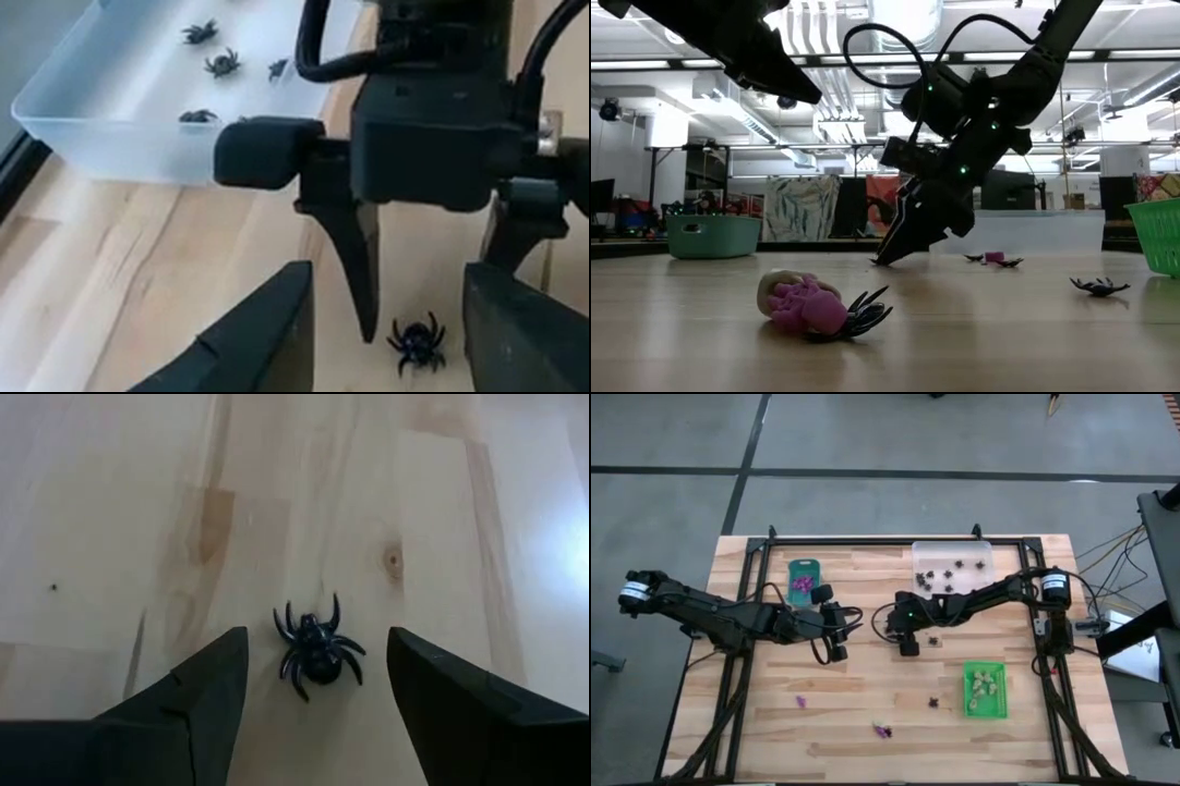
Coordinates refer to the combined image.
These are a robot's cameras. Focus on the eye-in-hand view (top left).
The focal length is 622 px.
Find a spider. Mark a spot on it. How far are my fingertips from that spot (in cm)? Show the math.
Where the fingertips would meet: at (392, 289), depth ≈ 11.0 cm
Spider: at (416, 343), depth ≈ 29.5 cm
Forward = object depth - fingertip depth = 29.5 - 11.0 = 18.5 cm
Right of the fingertips ≈ 2.9 cm
Down from the fingertips ≈ 5.8 cm
Distance = √(forward² + right² + down²) = √(18.5² + 2.9² + 5.8²) = 19.6 cm
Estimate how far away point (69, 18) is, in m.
2.341
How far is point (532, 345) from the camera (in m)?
0.076
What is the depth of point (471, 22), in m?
0.230
